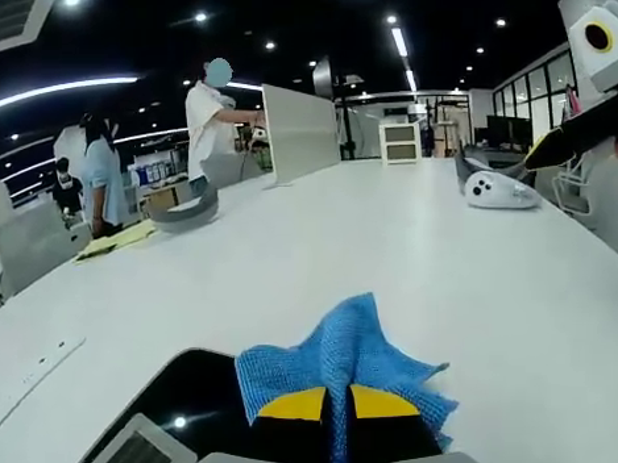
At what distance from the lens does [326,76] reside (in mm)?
1656

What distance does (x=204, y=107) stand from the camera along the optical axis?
130.6cm

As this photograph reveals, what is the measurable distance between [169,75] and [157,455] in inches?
204.97

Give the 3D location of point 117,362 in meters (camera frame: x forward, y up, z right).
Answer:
(0.167, -0.098, -0.158)

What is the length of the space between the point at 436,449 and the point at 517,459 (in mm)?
64

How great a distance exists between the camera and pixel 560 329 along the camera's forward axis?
4.75 inches

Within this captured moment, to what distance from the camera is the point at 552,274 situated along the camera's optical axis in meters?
0.183

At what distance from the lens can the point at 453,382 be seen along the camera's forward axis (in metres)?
0.115

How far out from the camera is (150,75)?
3.556m

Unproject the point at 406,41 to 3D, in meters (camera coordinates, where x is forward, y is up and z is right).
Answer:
(3.852, 3.435, 1.595)

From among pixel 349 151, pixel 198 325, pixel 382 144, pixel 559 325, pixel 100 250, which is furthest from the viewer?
pixel 349 151

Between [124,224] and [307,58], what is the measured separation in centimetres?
462.9

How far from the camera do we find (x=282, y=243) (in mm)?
363

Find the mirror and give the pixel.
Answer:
(178, 420)

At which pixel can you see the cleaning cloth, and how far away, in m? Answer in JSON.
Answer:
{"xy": [343, 347], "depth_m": 0.125}

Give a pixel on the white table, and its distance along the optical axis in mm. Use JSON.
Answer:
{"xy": [421, 247], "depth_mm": 284}

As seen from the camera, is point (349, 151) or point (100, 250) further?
point (349, 151)

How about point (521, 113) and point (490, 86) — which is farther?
point (490, 86)

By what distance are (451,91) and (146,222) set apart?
7214 mm

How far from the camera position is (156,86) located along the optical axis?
13.024 ft
